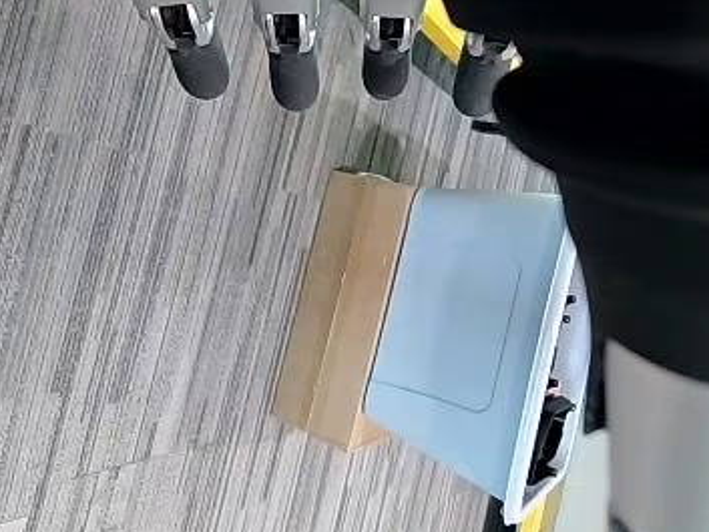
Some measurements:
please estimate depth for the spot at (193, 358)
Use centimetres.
About 80.8 centimetres
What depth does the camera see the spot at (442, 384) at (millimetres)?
About 826 millimetres
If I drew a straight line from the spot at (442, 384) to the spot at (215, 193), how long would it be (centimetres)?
About 37.7 centimetres
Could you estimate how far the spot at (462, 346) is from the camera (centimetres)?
About 81.5 centimetres
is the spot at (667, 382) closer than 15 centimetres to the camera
Yep
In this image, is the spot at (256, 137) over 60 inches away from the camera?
Nope
